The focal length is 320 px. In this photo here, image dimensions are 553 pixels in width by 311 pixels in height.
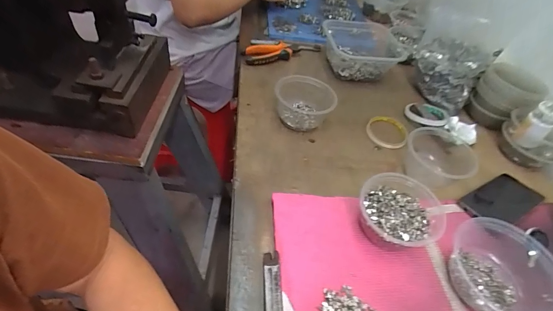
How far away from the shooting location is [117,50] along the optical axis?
1.776ft

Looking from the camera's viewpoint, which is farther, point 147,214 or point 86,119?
point 147,214

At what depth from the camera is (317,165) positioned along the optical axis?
55.3cm

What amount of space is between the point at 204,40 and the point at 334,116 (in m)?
0.506

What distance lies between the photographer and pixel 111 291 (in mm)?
326

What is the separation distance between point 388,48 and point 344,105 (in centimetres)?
22.9

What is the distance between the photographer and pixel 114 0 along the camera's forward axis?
1.613ft

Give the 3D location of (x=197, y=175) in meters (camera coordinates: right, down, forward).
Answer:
(-0.264, 0.069, 1.059)

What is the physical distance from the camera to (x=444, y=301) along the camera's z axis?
0.405 m

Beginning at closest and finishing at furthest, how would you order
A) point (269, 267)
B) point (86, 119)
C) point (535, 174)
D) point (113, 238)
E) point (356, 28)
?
point (113, 238) → point (269, 267) → point (86, 119) → point (535, 174) → point (356, 28)

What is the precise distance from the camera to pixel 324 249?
0.435 m

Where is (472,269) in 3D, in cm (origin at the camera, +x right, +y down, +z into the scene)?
(27.0, 15.7, 43.7)

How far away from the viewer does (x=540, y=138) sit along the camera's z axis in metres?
0.578

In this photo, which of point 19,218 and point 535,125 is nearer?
point 19,218

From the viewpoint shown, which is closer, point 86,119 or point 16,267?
point 16,267

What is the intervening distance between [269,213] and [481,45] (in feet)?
2.043

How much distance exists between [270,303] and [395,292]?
162 mm

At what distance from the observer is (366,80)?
742 mm

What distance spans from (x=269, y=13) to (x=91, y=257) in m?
0.756

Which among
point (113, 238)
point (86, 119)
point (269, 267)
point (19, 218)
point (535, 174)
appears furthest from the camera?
point (535, 174)

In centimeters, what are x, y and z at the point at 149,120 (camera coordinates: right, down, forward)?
(-24.4, -6.7, 60.7)

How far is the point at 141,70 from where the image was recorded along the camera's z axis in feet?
1.906

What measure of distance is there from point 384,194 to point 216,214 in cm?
72.5
